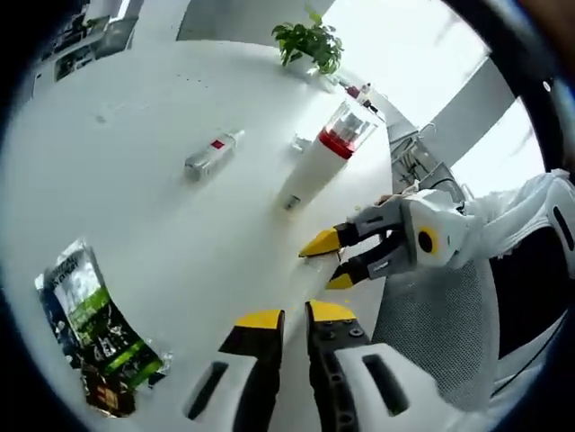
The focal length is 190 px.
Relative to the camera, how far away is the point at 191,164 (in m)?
0.220

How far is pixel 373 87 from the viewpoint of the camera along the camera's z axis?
1.179 meters

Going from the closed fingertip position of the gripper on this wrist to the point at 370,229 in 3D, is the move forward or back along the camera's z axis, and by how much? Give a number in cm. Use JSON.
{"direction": "forward", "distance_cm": 5.5}

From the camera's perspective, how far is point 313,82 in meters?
0.792

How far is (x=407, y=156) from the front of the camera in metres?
1.768

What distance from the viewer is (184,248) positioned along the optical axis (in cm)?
18.4

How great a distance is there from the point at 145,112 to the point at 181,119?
0.281ft

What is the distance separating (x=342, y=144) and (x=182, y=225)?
0.198 m

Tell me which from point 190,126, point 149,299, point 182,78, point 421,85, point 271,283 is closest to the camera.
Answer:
point 149,299

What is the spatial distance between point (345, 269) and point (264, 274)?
0.304 ft

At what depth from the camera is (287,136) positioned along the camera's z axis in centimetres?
38.9

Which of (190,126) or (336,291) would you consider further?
(190,126)

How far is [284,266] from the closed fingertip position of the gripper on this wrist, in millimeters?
108

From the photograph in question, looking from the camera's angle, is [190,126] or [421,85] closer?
[190,126]

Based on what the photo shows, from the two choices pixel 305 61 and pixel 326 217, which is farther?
pixel 305 61

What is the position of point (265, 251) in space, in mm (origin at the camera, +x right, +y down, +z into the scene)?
(-31, 43, 230)

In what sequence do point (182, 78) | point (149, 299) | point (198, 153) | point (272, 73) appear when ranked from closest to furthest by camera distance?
point (149, 299), point (198, 153), point (182, 78), point (272, 73)

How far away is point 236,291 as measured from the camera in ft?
0.620

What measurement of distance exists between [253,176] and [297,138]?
5.61 inches

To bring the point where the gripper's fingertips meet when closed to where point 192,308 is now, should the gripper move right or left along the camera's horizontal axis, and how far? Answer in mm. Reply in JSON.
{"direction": "left", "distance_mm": 97}

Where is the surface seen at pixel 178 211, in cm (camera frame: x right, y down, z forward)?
(-13.6, -0.5, 20.0)

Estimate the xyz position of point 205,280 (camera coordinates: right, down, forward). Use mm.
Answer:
(-91, 68, 179)

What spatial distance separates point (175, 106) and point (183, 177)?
0.659 ft

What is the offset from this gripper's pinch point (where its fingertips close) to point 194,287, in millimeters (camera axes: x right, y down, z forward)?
(-97, 23, 44)

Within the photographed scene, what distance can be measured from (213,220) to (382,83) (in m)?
2.477

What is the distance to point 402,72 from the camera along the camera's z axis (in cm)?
145.9

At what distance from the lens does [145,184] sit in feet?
0.629
